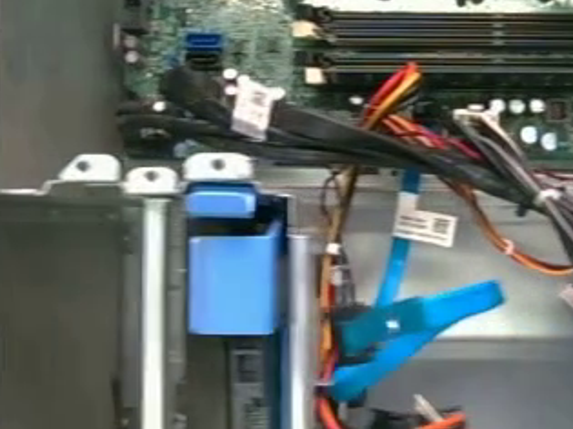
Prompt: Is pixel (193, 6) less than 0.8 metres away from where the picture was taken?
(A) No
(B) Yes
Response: B

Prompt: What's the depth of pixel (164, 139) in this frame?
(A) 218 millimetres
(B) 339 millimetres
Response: B

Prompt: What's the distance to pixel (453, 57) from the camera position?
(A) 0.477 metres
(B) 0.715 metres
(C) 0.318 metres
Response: C

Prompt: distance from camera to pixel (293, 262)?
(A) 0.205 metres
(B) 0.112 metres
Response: A

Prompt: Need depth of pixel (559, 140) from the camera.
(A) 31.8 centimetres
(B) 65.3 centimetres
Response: A

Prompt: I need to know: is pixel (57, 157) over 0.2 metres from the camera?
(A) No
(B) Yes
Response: B

